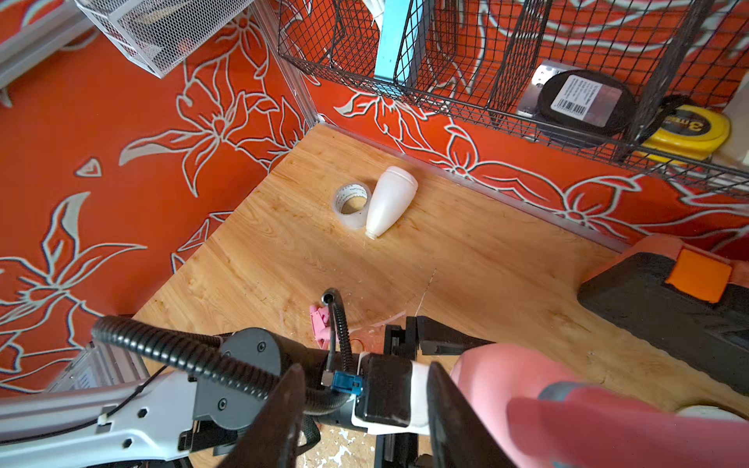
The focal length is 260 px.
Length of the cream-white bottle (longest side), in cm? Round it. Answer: 15 centimeters.
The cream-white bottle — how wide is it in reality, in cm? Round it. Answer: 7 centimeters.
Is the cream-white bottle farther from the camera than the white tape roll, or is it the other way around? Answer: The white tape roll.
